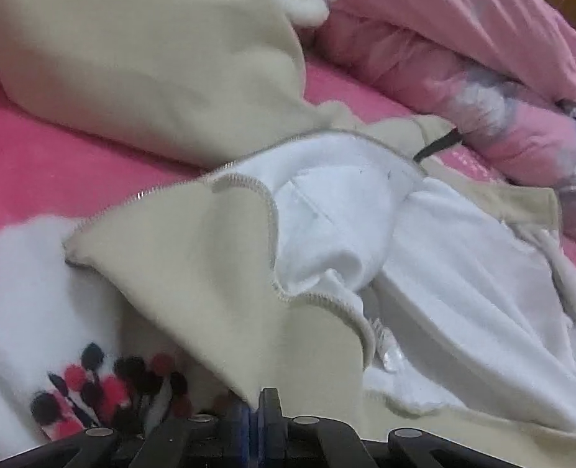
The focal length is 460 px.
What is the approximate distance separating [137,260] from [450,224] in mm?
399

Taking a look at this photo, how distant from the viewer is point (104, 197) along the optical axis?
0.225 meters

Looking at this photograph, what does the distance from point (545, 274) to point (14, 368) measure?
0.549m

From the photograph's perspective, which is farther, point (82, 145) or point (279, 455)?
point (82, 145)

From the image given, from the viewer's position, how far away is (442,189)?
53.0cm

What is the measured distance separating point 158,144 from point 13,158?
3.53 inches

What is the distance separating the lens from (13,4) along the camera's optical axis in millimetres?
204

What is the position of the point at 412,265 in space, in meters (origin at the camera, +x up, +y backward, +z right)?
(-0.022, -0.334, 0.092)

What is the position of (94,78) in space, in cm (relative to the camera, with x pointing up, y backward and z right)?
(9.2, -23.8, -10.8)

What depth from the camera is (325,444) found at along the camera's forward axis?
90 mm

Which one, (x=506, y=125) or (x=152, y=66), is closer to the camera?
(x=152, y=66)

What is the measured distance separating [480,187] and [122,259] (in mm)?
579

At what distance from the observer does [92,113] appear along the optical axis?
248 millimetres

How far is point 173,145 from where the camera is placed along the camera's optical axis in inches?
10.78

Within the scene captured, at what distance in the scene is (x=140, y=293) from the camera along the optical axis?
0.154m

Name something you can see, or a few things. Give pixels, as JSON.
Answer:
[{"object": "beige white-lined fleece garment", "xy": [228, 279]}]

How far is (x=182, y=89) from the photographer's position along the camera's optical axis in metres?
0.279

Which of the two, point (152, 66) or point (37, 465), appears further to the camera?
point (152, 66)
